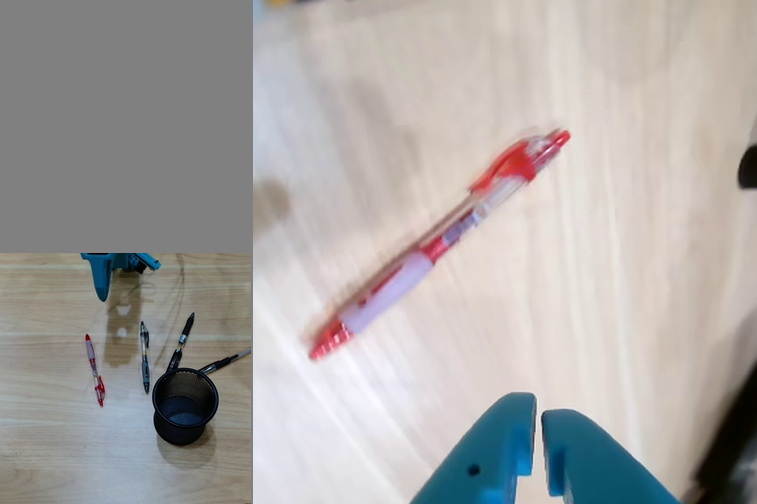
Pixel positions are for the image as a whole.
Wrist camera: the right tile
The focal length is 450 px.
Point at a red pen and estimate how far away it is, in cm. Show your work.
Location: (437, 239)
Endpoints: (310, 359), (558, 127)
Span in the image = sqrt((558 - 310)^2 + (359 - 127)^2) = 340 px
Actual span: about 15.5 cm
Distance from the camera = focal length * actual span / span in the image = 450 * 15.5 / 340 = 20.5 cm
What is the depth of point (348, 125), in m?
0.160
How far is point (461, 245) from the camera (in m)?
0.206
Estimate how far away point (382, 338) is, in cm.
19.7
